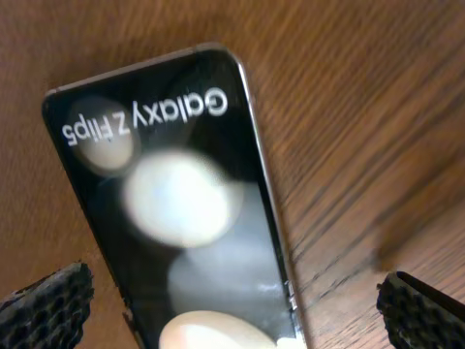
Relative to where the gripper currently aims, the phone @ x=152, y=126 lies 26 millimeters left and 44 millimeters up.
